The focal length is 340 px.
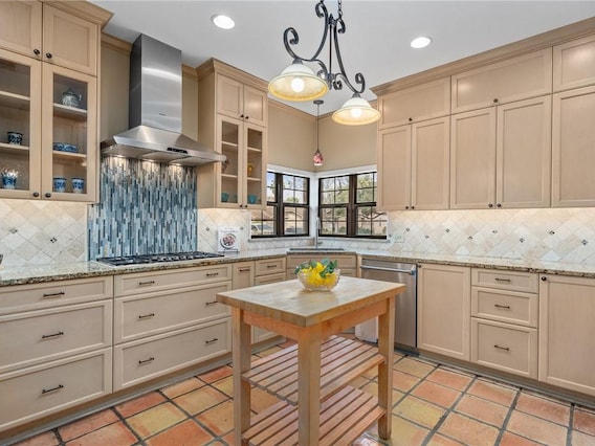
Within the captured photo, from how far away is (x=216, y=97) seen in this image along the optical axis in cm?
338

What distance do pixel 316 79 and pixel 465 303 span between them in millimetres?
2297

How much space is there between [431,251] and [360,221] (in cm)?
105

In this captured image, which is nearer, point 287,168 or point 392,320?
point 392,320

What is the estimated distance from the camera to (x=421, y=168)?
11.6ft

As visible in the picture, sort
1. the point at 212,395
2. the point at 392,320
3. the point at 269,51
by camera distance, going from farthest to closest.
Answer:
the point at 269,51, the point at 212,395, the point at 392,320

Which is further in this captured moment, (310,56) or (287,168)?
(287,168)

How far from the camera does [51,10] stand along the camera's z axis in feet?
8.04

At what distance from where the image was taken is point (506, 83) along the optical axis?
299 cm

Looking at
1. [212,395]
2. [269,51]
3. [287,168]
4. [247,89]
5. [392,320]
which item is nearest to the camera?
[392,320]

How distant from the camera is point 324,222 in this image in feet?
16.1

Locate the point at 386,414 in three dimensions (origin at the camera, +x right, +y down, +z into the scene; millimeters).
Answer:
(544, 1169, 2037)

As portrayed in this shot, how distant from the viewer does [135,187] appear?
10.3 ft

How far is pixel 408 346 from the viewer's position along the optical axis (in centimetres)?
330

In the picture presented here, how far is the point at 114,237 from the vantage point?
3.01 meters

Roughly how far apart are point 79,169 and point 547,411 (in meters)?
3.86

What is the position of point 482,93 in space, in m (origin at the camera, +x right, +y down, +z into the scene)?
(1.76, -1.23, 3.13)

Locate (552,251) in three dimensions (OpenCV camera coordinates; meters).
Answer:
(2.33, 0.26, 2.98)

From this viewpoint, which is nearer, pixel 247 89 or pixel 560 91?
pixel 560 91

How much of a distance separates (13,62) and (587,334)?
4422 mm

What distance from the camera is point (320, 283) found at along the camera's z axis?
192 centimetres

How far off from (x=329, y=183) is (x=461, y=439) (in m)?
3.45

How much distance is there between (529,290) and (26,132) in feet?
12.8
